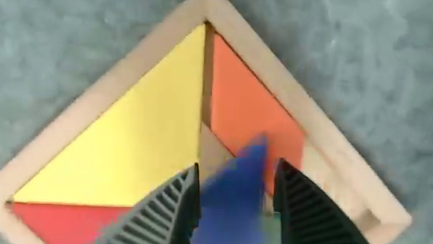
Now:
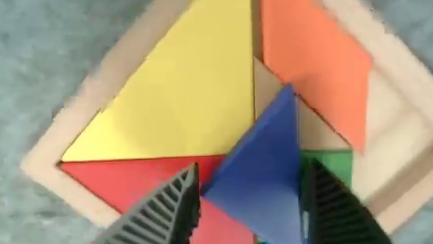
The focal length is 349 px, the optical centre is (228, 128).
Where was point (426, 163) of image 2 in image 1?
hidden
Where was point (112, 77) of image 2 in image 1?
[71, 128]
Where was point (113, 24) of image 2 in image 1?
[80, 81]
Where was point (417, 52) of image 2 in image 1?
[347, 131]
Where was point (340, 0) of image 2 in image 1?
[279, 81]
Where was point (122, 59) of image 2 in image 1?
[83, 113]
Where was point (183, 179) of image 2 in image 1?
on the gripper
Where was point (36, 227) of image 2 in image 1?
out of view
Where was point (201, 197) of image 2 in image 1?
out of view
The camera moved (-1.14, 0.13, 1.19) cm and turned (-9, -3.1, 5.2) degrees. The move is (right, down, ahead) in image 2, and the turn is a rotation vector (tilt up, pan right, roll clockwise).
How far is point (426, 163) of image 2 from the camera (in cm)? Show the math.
Match in image 1: hidden, so can't triangulate
Depth by eye ≈ 12.2 cm
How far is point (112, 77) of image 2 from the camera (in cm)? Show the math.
Match in image 1: (71, 128)
Lens distortion: small
Without the rotation = (71, 128) rotated by (9, 3.1, -5.2) degrees = (90, 87)
Parallax in x = 90 − 112 = -22 px
Pixels from centre = 90 − 228 = -138 px
Depth = (focal length × move right − pixels from centre × move ahead) / parallax = (349 × (-1.14) − (-138) × 1.19) / (-22) = (-397.86 − (-164.22)) / (-22) = -233.64 / (-22) = 10.6 cm
